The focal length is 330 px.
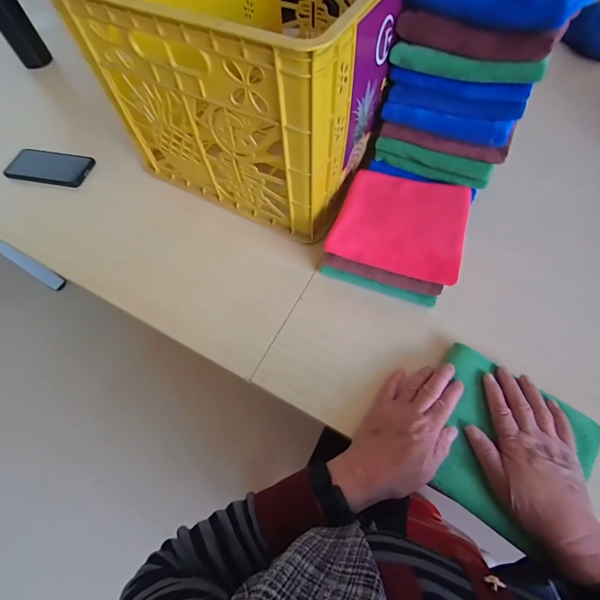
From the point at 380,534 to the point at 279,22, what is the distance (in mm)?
967

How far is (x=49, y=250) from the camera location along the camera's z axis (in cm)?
52.3

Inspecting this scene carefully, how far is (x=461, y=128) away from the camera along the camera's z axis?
17.30 inches

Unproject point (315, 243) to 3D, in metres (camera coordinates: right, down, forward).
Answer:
(0.024, -0.092, 0.527)

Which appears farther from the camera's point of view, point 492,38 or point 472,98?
point 472,98

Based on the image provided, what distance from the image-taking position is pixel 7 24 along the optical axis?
78.6 cm

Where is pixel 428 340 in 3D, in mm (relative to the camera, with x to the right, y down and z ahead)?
(173, 54, 450)

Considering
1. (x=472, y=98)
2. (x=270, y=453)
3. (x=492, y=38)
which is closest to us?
(x=492, y=38)

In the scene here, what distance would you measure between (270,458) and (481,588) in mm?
1479

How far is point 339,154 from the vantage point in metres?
0.444

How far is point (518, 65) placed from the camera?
1.198 feet

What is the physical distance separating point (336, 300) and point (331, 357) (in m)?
0.085

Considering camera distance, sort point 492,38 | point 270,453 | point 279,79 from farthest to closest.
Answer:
point 270,453
point 492,38
point 279,79

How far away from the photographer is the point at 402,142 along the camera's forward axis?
19.63 inches

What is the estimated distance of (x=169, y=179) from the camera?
611mm

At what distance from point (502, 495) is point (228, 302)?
0.393 metres

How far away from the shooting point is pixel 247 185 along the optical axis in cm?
49.2

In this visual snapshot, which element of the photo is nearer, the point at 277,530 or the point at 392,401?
the point at 277,530

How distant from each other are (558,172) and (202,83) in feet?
2.641

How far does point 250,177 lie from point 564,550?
52.7 centimetres

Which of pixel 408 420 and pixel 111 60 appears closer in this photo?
pixel 408 420

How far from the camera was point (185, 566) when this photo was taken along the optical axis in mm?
299

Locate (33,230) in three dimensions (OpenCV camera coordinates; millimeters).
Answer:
(-441, -116, 531)
